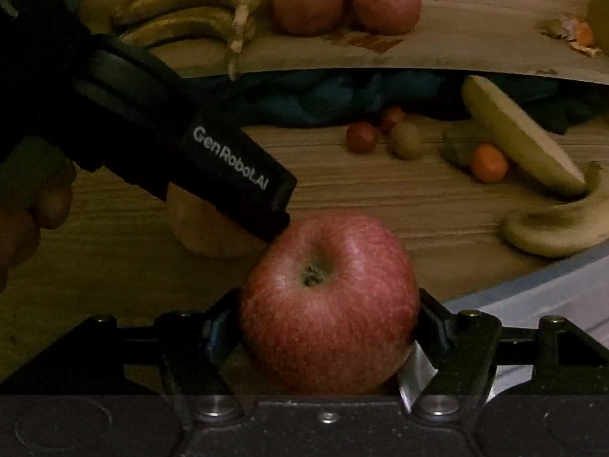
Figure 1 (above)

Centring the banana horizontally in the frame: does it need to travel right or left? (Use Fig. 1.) Left
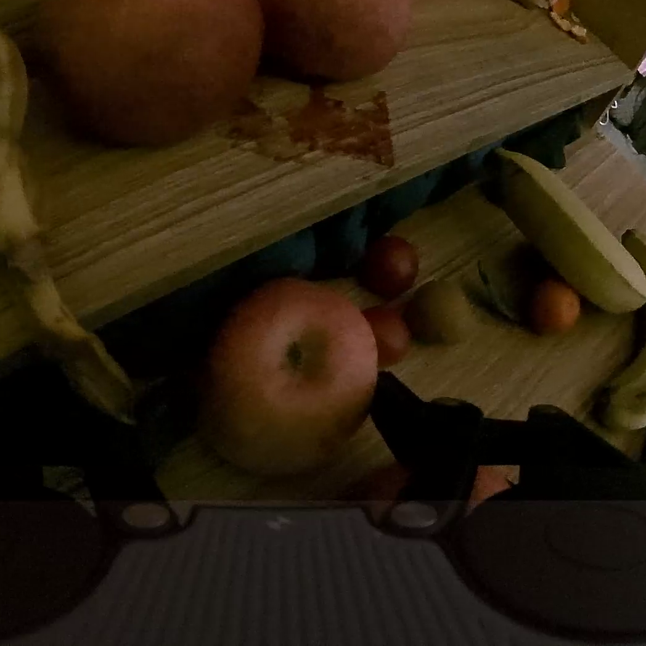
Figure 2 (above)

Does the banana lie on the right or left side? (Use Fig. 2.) Right
